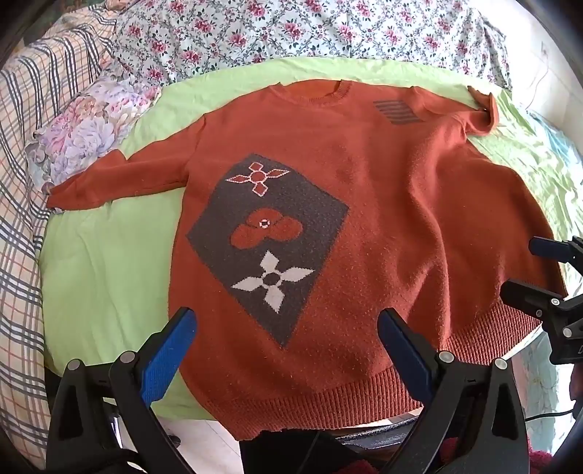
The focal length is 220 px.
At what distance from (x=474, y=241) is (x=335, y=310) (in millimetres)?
183

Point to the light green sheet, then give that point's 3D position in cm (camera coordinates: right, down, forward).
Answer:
(109,263), at (-26.3, 2.7, 25.3)

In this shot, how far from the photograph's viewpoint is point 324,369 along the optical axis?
16.9 cm

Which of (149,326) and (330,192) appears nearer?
(149,326)

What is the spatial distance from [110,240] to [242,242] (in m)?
0.24

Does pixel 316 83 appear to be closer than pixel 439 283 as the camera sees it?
No

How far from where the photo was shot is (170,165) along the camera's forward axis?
327 mm

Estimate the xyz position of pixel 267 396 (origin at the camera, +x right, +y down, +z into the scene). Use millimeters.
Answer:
(-18, 132, 162)

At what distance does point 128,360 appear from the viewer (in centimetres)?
6.1

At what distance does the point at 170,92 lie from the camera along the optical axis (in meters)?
0.49

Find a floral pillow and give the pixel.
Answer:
(84,134)

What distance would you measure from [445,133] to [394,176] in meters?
0.18

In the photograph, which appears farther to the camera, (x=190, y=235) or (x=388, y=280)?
(x=190, y=235)

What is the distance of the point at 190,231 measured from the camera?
0.26 meters

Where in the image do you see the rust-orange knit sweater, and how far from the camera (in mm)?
(364, 190), 265 mm

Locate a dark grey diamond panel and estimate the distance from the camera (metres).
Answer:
(269,240), 0.237 metres

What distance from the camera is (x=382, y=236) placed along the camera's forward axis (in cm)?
22.7

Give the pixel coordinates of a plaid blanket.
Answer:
(22,182)

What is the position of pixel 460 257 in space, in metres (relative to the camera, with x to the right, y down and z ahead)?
(0.189, 0.014, 0.194)

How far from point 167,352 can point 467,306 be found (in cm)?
24.8

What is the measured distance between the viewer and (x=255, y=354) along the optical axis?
7.07 inches

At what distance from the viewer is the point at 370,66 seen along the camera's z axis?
43.3cm
